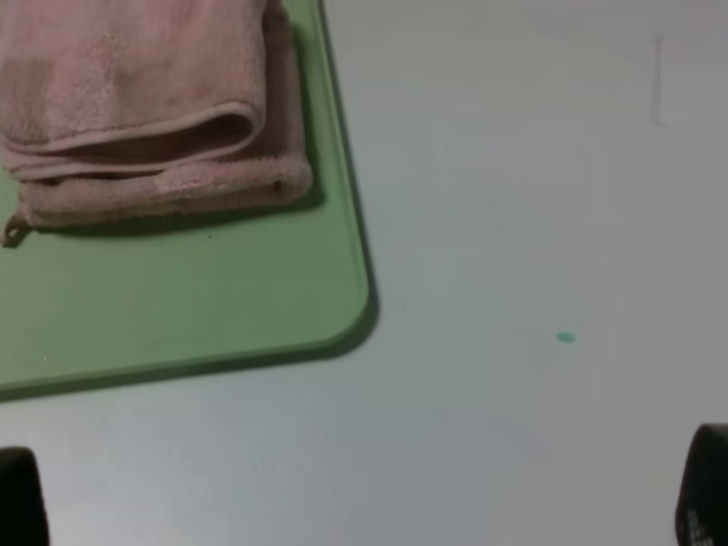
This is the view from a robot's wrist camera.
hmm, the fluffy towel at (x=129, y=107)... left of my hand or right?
left
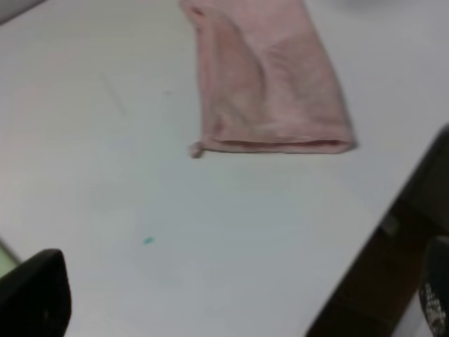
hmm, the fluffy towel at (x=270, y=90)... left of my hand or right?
right
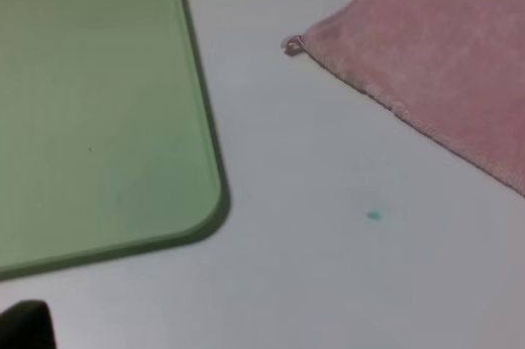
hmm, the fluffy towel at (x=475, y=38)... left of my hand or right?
right
